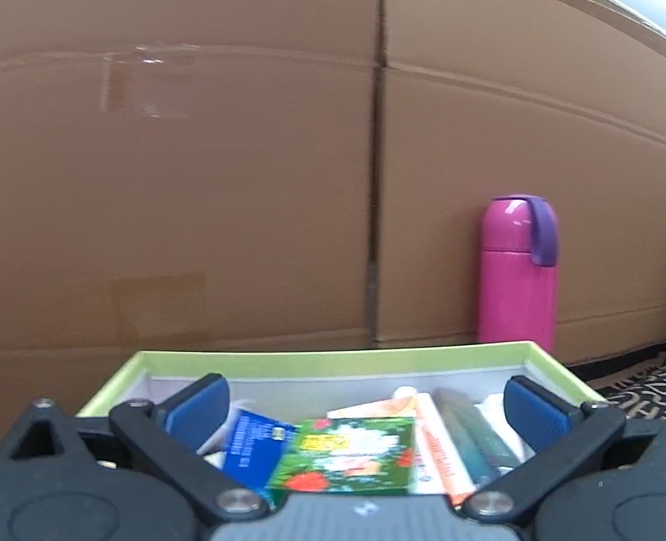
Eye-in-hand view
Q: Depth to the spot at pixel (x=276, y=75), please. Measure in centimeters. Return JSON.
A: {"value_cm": 32.3}
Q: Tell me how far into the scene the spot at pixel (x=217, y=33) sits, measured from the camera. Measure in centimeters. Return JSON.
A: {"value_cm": 30.5}
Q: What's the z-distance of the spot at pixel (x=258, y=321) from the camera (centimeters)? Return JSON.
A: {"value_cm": 34.6}
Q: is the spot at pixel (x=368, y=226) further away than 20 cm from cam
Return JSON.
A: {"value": true}
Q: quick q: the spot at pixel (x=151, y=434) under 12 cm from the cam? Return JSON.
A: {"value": true}
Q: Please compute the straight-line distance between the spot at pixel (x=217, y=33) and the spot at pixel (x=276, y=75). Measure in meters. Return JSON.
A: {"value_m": 0.063}
